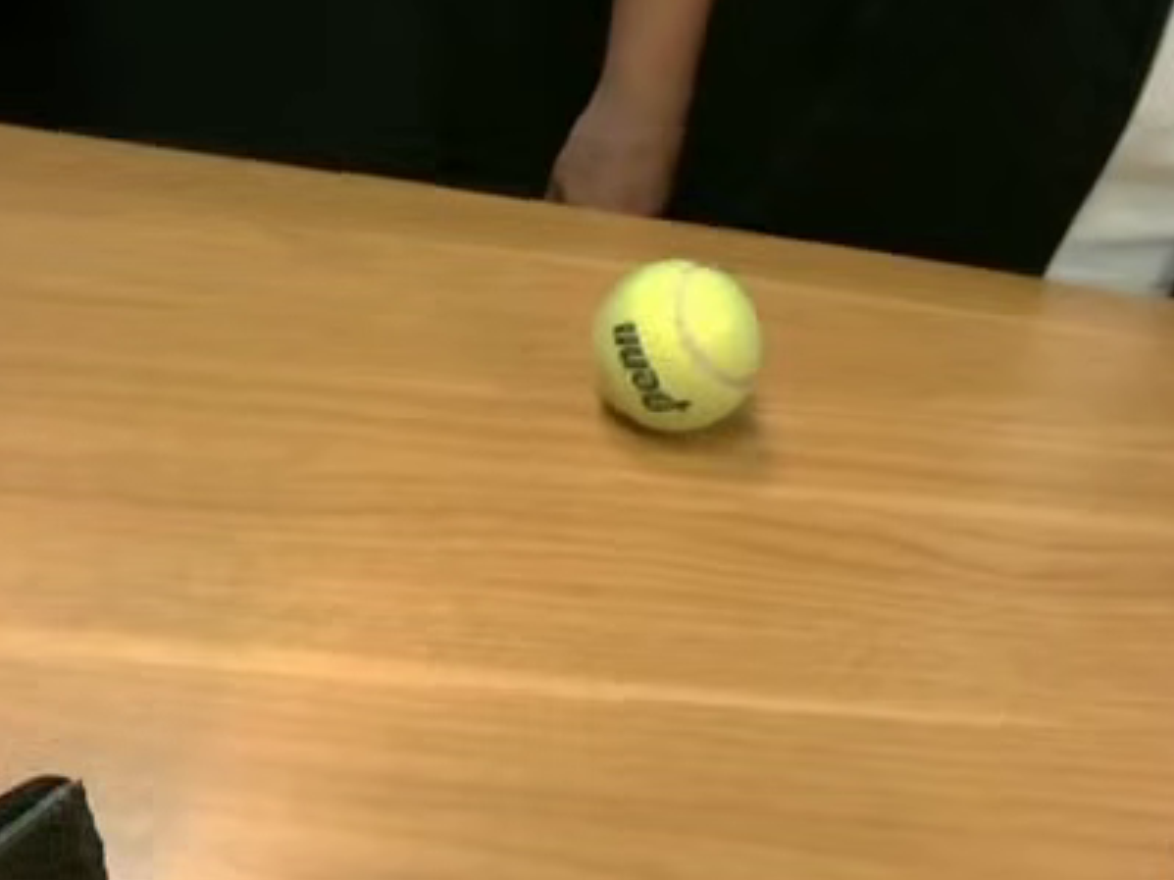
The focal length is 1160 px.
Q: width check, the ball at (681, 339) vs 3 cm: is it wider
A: Yes.
